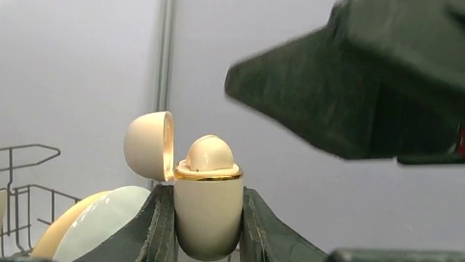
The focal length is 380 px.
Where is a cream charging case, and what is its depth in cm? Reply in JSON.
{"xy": [208, 179], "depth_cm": 11.1}
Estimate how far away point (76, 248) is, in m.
0.40
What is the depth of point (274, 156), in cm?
88.3
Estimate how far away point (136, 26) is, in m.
0.93
